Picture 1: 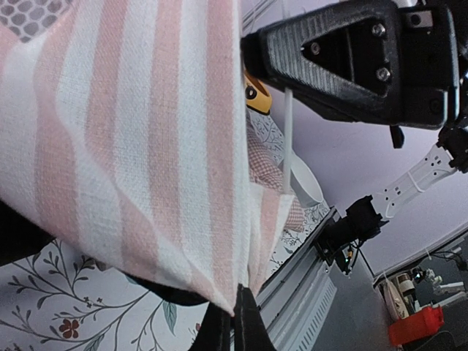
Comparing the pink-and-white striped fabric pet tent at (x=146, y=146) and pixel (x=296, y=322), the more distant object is pixel (x=296, y=322).
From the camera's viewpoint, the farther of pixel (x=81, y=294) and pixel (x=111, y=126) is pixel (x=81, y=294).
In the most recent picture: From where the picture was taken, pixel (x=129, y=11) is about 6 centimeters away.
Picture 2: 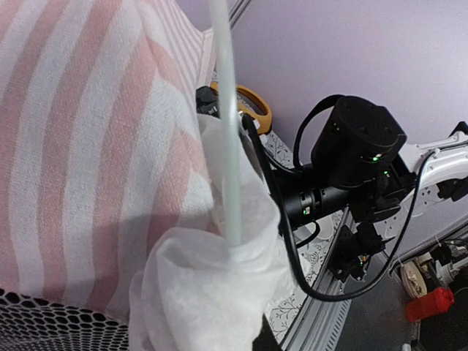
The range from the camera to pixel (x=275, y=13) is 69 centimeters.
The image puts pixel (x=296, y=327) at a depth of 40 centimeters.
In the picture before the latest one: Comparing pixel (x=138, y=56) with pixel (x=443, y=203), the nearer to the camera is pixel (x=138, y=56).
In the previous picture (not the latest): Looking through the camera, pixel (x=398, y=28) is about 9 centimeters away.
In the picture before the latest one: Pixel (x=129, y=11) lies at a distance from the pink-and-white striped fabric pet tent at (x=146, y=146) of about 5 centimeters.
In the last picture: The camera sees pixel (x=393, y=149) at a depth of 17 centimeters.
